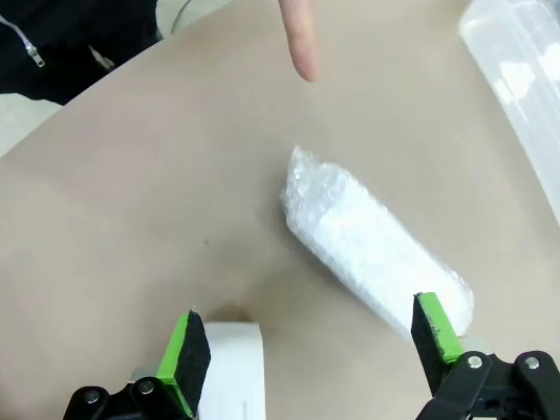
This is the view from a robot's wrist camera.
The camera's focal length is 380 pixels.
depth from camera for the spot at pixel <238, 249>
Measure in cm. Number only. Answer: 31.4
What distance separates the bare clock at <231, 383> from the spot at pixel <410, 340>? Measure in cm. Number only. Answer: 17.5
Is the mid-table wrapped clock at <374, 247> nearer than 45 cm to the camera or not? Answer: yes
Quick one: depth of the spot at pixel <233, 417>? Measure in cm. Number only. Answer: 23.9
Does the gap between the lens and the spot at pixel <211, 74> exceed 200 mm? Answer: yes
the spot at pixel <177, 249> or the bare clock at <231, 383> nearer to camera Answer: bare clock at <231, 383>
